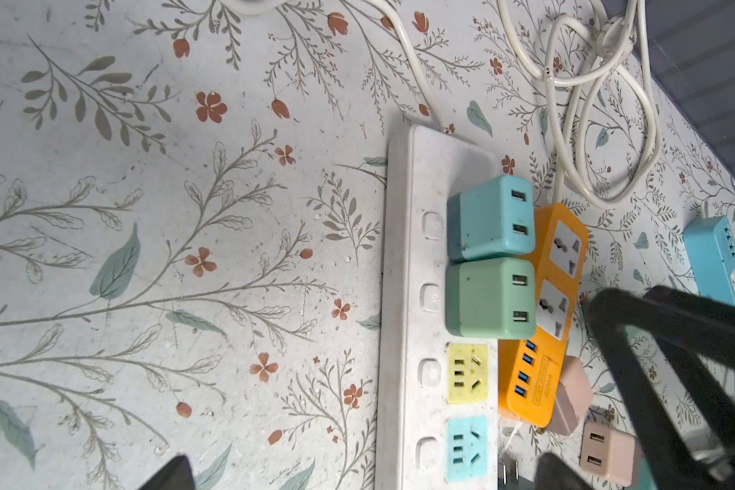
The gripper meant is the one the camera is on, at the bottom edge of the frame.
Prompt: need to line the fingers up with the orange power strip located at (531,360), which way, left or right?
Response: Right

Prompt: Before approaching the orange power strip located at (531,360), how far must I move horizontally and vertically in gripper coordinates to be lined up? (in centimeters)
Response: 12.3 centimeters to the right, then 8.9 centimeters down

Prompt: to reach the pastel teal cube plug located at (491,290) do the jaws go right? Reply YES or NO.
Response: YES

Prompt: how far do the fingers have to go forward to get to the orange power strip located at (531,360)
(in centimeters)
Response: 14.5 centimeters

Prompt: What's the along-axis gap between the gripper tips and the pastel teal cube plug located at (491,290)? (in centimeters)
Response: 10.6 centimeters

